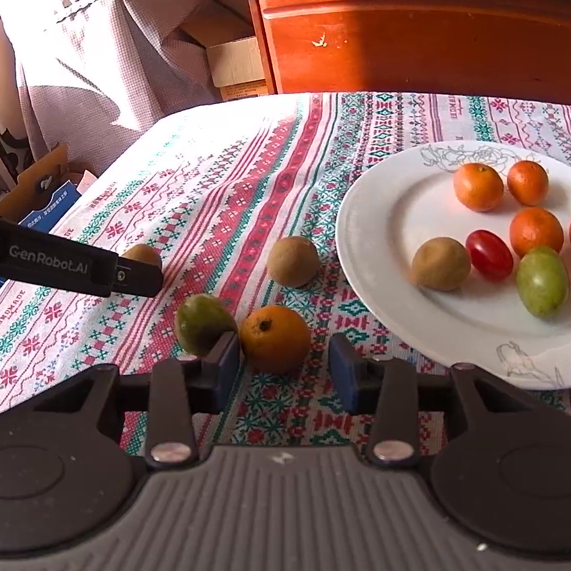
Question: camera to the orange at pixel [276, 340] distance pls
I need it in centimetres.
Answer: 15.2 centimeters

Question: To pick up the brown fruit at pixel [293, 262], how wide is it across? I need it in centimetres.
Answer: 2.7 centimeters

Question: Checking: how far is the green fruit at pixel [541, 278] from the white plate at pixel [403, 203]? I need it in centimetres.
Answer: 10.7 centimeters

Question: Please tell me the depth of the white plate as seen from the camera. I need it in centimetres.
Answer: 23.2 centimeters

